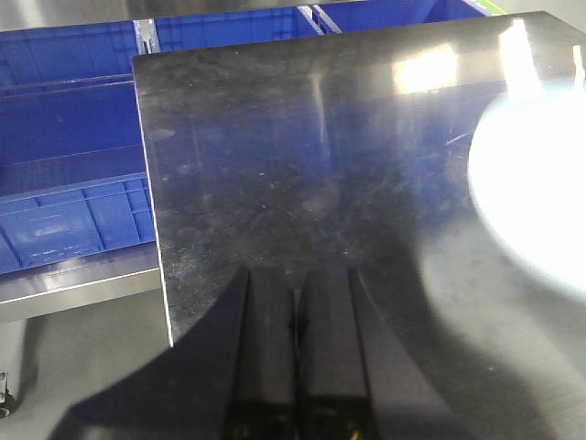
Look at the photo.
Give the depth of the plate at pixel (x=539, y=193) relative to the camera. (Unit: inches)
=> 13.5 in.
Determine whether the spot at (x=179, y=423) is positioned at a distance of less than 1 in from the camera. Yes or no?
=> No.
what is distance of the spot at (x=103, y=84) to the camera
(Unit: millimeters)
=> 1008 mm.
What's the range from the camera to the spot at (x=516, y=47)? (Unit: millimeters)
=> 553 mm.
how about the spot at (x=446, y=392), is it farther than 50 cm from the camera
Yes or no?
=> No.
